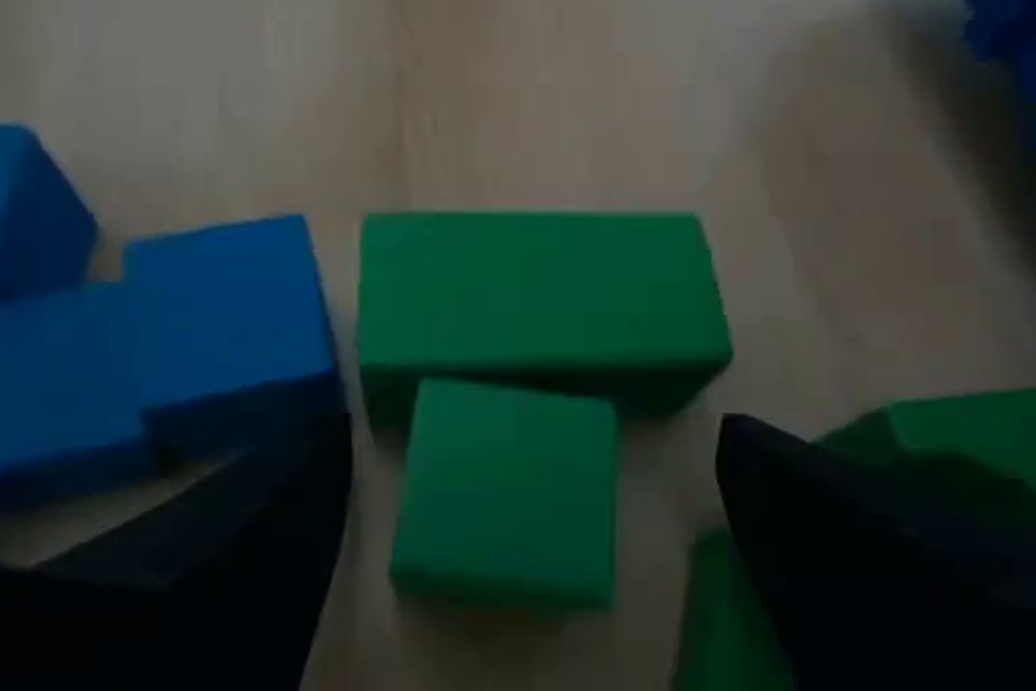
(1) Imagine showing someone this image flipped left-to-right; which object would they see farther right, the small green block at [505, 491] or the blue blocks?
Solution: the blue blocks
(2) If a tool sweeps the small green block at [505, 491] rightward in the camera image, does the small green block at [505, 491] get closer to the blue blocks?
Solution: no
